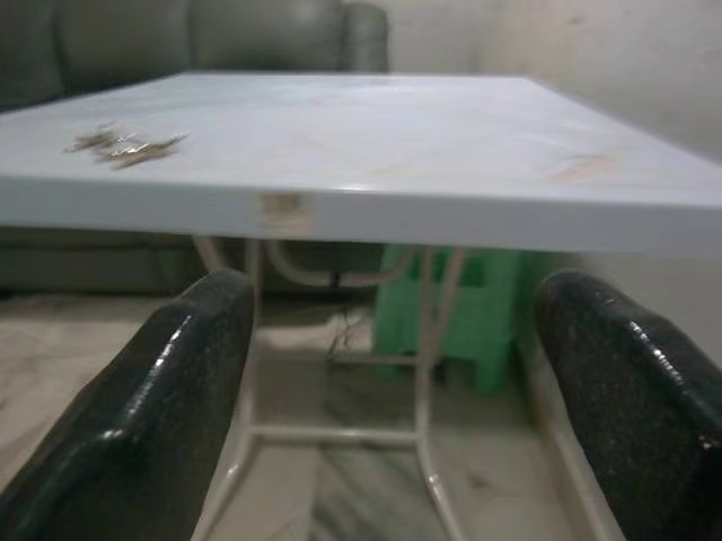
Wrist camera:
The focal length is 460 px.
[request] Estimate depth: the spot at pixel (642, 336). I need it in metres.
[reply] 0.070
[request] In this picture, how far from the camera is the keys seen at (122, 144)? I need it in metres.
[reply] 0.437
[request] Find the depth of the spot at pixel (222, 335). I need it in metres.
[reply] 0.080
